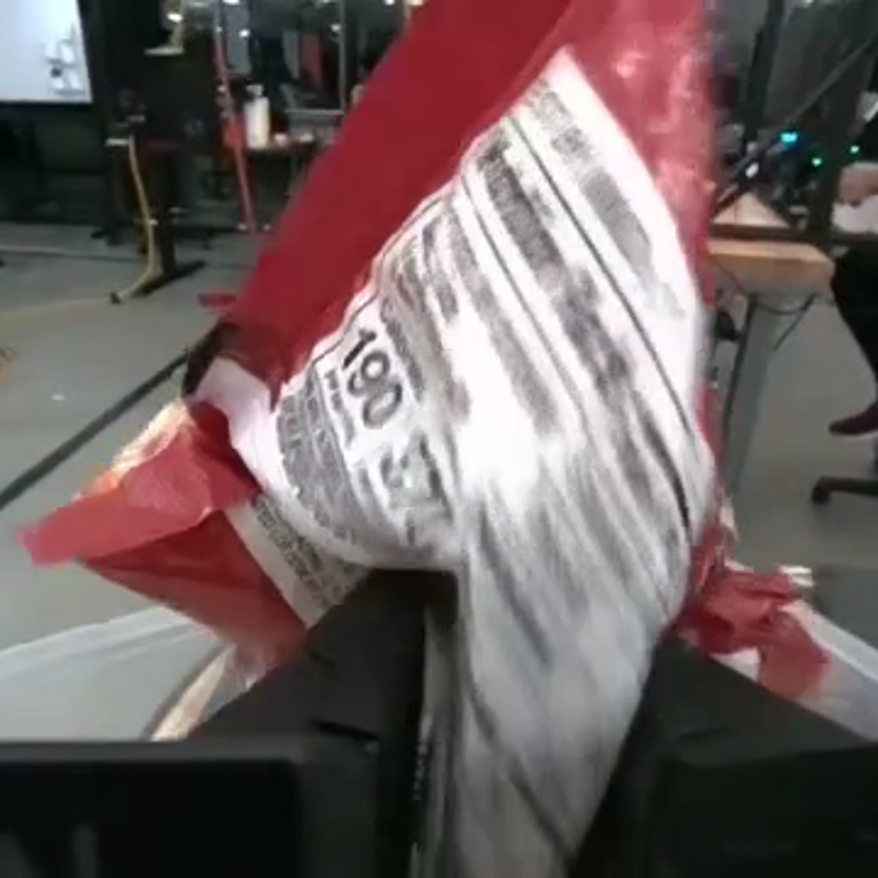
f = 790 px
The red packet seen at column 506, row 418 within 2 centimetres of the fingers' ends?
No
